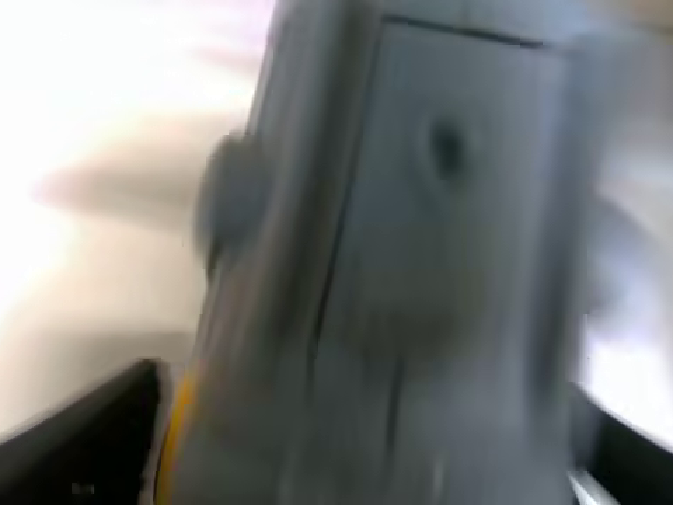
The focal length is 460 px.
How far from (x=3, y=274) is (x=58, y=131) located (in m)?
0.048

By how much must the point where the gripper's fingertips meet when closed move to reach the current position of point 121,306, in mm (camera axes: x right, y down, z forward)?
(-52, -21, 21)

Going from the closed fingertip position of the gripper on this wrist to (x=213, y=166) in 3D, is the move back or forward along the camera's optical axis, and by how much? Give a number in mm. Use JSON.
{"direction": "forward", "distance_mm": 38}

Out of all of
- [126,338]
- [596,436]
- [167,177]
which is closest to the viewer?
[596,436]

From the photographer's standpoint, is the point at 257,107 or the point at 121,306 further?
the point at 257,107

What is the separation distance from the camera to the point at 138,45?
0.505 ft

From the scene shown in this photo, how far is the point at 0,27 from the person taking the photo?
15.1 cm

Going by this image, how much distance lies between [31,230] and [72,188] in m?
0.016

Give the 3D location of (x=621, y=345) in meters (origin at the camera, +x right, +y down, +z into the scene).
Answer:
(0.078, 0.026, 0.128)

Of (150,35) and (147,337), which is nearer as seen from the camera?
(147,337)

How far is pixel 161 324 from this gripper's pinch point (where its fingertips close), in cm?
4.8

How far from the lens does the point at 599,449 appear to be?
7.9 centimetres

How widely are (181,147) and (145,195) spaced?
0.020 meters

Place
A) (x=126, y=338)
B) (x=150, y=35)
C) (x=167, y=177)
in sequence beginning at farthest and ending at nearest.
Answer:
1. (x=150, y=35)
2. (x=167, y=177)
3. (x=126, y=338)

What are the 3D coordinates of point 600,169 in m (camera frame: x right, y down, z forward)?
(0.085, -0.027, 0.151)

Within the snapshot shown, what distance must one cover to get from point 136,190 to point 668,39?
0.200 metres

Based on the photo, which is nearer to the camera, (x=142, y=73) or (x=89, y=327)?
(x=89, y=327)

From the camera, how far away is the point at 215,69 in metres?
0.153

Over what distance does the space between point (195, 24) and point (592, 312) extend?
0.526ft

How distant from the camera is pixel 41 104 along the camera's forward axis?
14.1 centimetres

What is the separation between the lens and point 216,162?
5.32 inches

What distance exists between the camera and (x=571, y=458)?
0.086 metres

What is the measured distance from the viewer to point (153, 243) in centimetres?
12.6

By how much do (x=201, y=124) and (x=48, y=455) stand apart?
0.103 m

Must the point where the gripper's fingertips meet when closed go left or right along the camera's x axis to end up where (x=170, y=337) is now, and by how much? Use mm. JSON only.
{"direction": "left", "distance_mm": 38}

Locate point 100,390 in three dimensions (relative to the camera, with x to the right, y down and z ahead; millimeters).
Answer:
(-48, 28, 89)

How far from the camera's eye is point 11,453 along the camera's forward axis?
0.232 feet
